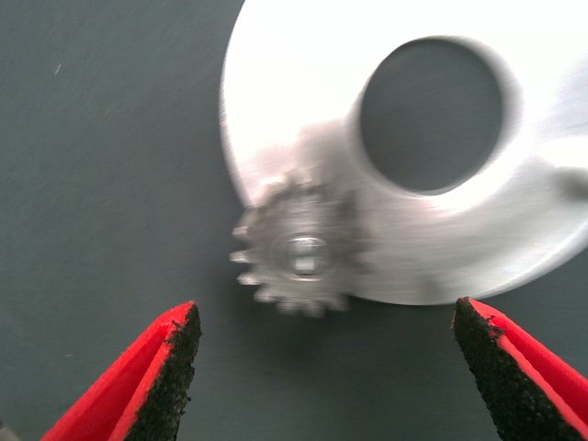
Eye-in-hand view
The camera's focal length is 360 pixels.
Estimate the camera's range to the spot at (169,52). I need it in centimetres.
The camera is 12.0 cm from the spot at (169,52).
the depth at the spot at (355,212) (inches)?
5.0 in, roughly.
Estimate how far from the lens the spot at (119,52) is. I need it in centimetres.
The depth is 12.2 cm.
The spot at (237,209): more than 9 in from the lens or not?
no
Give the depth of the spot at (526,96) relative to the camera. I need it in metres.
0.110 m, roughly.
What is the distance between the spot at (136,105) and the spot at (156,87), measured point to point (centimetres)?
Close to 1.0 cm.
